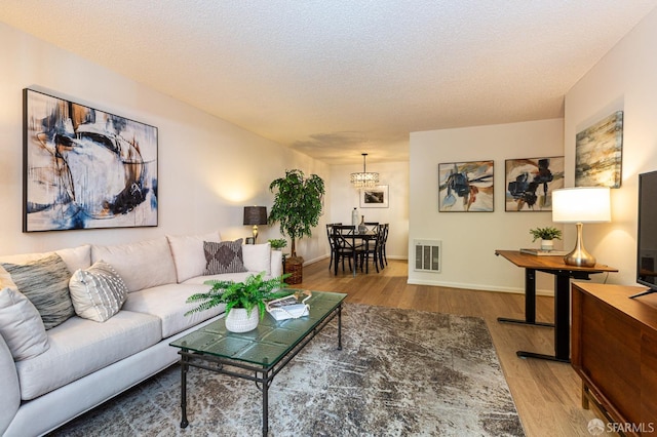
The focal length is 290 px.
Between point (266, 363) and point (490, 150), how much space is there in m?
4.34

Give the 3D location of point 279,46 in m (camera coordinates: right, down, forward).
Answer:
(-0.37, -1.32, 2.25)

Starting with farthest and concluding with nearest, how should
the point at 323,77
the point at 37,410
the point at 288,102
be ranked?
the point at 288,102 > the point at 323,77 > the point at 37,410

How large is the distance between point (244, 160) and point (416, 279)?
10.8 ft

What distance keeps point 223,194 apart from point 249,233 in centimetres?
81

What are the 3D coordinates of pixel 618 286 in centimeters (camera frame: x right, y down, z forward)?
(169, 40, 171)

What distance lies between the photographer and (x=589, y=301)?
1.71m

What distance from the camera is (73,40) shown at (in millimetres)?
2219

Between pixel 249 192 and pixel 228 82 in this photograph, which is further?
pixel 249 192

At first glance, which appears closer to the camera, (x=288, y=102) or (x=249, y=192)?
(x=288, y=102)

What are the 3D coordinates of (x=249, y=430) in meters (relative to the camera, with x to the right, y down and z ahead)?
(-0.42, 1.12, 1.55)

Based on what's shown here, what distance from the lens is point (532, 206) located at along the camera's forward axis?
13.6ft

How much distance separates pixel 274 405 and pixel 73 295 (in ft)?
4.68

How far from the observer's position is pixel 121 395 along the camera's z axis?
6.10ft

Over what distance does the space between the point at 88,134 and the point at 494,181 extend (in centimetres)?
483

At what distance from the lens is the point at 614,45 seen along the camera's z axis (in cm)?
224

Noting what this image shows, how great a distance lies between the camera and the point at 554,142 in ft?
13.3

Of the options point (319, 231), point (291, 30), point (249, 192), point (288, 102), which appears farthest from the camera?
point (319, 231)

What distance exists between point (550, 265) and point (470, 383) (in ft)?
3.58

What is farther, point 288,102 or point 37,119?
point 288,102

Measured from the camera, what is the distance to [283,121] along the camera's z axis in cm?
409

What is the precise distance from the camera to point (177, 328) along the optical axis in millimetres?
2135

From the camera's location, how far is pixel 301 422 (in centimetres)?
160
